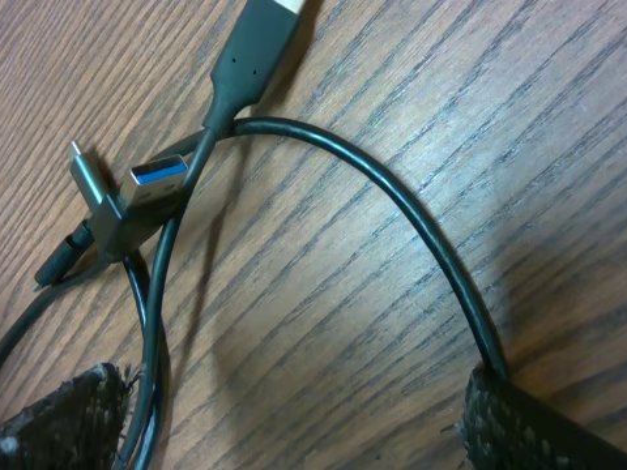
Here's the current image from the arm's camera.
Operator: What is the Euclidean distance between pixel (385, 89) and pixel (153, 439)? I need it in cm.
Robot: ~12.9 cm.
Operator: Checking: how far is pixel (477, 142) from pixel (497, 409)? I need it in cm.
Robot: ~5.8 cm.
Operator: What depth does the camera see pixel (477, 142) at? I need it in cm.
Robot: ~10.0 cm.
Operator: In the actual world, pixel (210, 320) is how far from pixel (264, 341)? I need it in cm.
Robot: ~2.0 cm.
